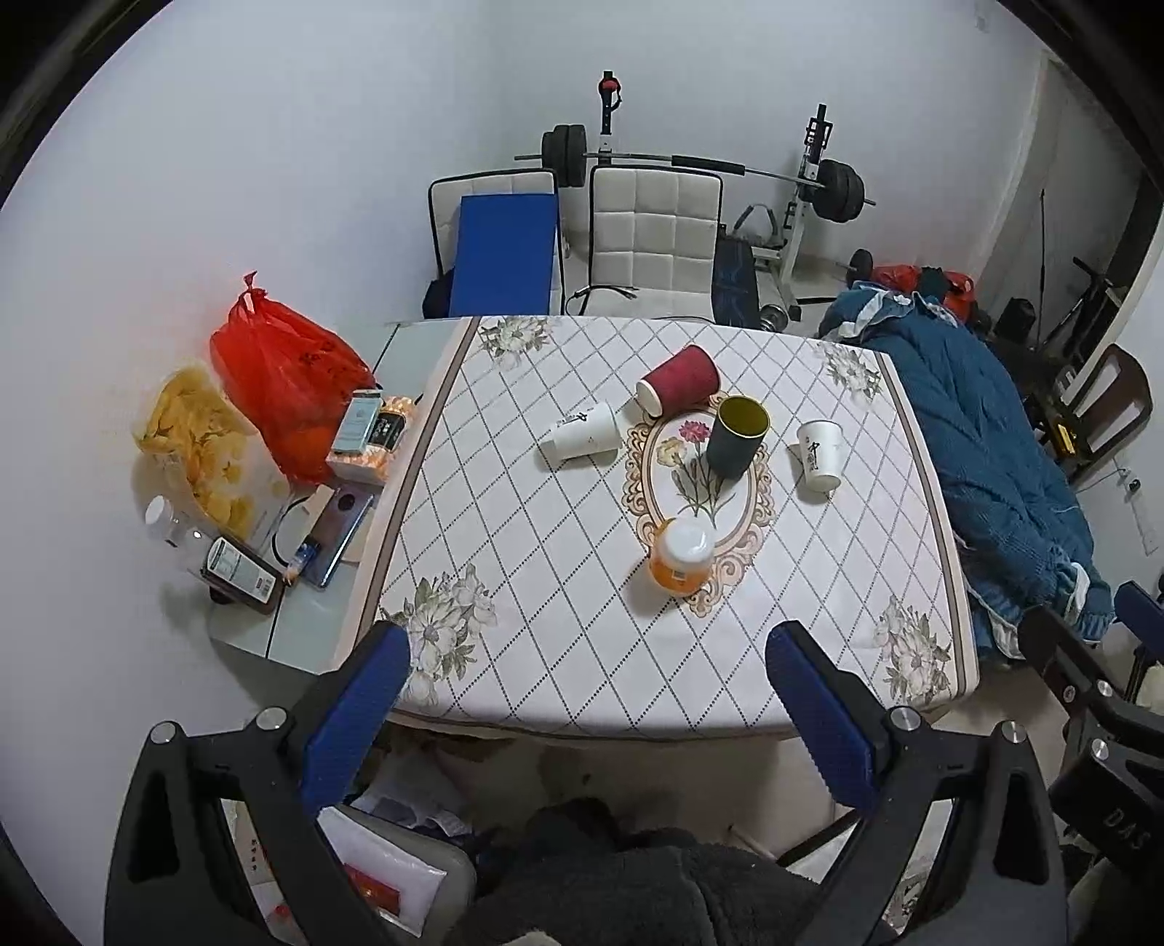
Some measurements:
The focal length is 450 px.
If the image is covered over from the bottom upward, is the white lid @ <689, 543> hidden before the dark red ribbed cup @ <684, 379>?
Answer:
yes
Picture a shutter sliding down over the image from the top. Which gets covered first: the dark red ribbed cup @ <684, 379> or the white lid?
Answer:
the dark red ribbed cup
